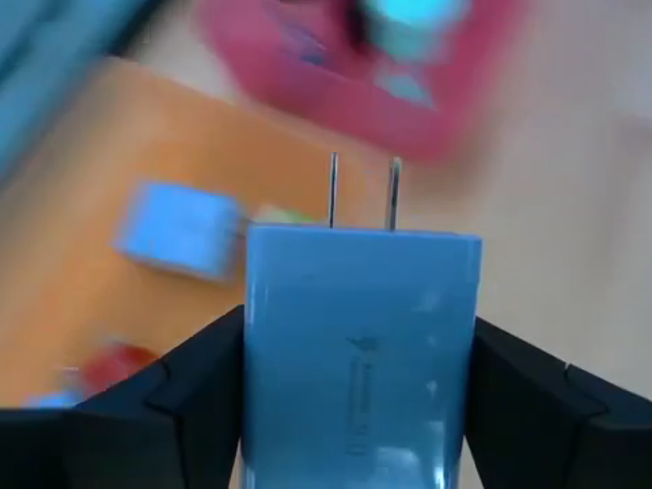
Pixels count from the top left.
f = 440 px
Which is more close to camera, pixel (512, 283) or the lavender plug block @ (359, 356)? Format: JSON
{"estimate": "lavender plug block @ (359, 356)"}
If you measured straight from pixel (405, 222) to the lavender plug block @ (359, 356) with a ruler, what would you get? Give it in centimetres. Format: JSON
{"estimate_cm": 20.9}
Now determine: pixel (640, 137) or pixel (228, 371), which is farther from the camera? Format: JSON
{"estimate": "pixel (640, 137)"}
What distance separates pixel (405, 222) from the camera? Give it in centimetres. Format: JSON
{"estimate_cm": 28.5}
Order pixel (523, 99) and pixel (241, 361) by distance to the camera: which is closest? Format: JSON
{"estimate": "pixel (241, 361)"}
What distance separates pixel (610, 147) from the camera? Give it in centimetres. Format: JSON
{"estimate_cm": 29.4}
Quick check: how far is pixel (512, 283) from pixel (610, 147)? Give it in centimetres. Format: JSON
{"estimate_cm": 11.7}
